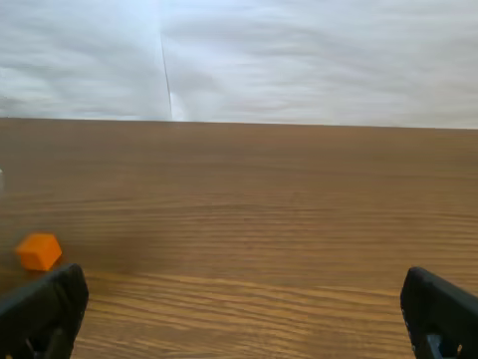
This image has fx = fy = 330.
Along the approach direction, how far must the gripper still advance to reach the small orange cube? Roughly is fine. 174 mm
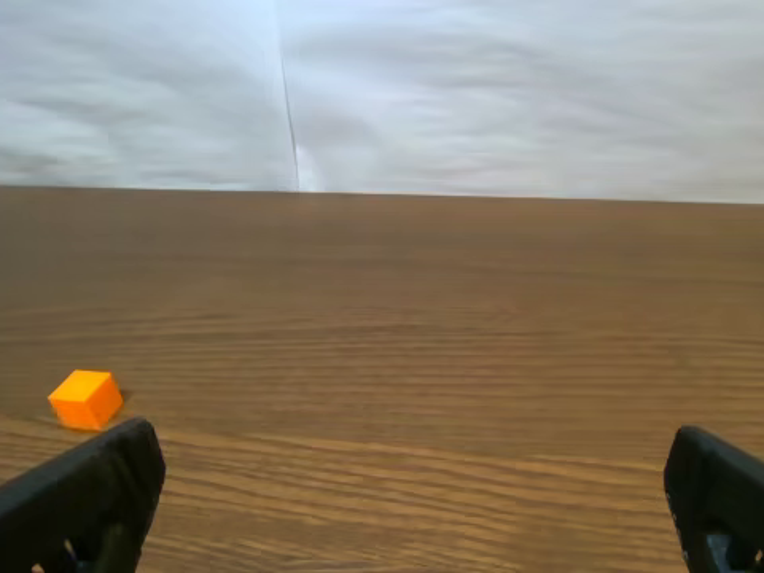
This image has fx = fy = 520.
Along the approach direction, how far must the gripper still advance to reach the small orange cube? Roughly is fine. 174 mm
